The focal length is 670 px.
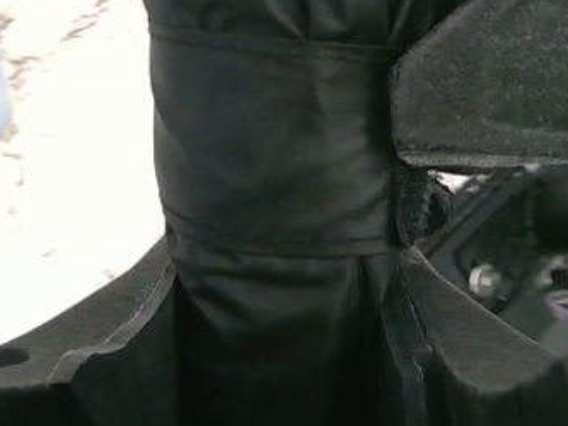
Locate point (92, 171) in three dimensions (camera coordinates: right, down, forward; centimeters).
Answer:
(-11.9, -2.7, 42.4)

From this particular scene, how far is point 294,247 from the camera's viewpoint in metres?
0.099

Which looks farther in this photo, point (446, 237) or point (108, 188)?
point (446, 237)

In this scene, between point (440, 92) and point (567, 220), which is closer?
point (440, 92)

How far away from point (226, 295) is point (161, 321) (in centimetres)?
1.2

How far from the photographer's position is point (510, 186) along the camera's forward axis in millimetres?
564

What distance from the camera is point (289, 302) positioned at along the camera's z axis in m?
0.097

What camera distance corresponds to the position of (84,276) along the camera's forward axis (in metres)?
0.425

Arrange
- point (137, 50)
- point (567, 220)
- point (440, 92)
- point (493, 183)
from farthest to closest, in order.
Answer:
point (493, 183) → point (567, 220) → point (137, 50) → point (440, 92)

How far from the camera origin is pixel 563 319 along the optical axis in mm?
583

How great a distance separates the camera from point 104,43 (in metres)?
0.425

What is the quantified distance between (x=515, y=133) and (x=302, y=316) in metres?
0.038

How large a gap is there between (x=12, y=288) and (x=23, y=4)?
17.1 centimetres

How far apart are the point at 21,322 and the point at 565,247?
1.331 feet

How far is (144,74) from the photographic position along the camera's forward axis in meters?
0.435

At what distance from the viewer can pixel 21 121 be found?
1.336ft

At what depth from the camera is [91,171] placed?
424mm

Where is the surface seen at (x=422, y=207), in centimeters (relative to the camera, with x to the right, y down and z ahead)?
(2.3, -0.1, 10.8)

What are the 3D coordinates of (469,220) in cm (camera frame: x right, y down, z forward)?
(15.4, 0.6, 54.8)

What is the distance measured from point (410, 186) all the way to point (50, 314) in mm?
359

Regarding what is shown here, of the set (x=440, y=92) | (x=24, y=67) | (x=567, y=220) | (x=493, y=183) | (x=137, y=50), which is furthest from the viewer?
(x=493, y=183)

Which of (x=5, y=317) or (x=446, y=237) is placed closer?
(x=5, y=317)
